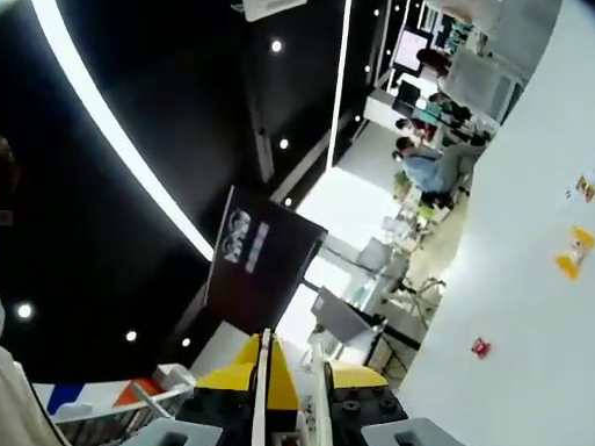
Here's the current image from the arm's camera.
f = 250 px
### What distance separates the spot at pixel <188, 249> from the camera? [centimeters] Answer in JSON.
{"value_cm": 313.6}

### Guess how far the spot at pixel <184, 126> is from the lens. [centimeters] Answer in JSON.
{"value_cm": 212.2}

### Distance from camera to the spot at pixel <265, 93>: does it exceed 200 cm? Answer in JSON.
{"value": true}

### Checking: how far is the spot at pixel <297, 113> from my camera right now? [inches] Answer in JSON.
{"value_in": 147.1}

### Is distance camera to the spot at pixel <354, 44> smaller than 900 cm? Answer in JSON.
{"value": true}

